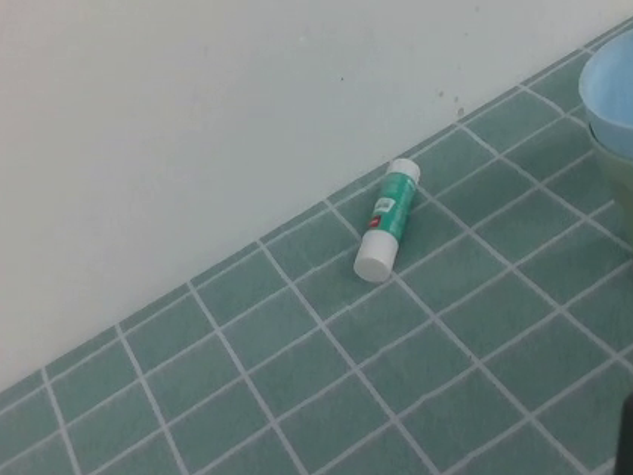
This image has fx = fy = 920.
* **point [434, 315] depth:** 47 centimeters
* **point [559, 18] distance from lens:** 57 centimeters
* **camera depth of point [106, 344]:** 55 centimeters
* **farther of point [274, 233] and point [139, 52]:** Point [274, 233]
* **point [479, 64] depth estimate:** 57 centimeters
* **point [475, 235] distance from point [559, 18]:** 17 centimeters
* **estimated depth of point [475, 235]:** 50 centimeters
* **true distance point [106, 344] to point [274, 233]:** 12 centimeters
